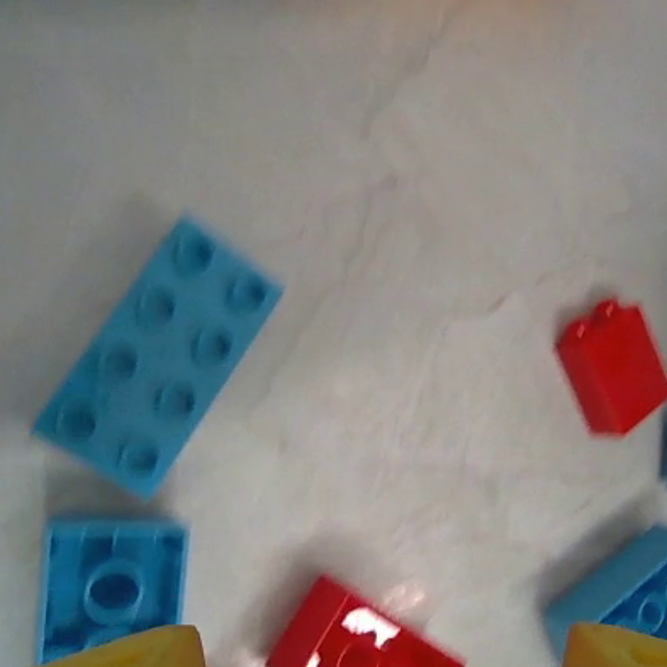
Can the hand, opened 2 centimeters, get around the long blue brick located at (156, 379)?
Answer: No
What is the longest measurement of the long blue brick located at (156, 379)?
Answer: ~6 centimeters
Distance of the red brick located at (364, 664) from the lens?
Answer: ~19 centimeters
How long would a straight line from the red brick located at (364, 664) to the long blue brick located at (156, 379) be?
Answer: ~10 centimeters
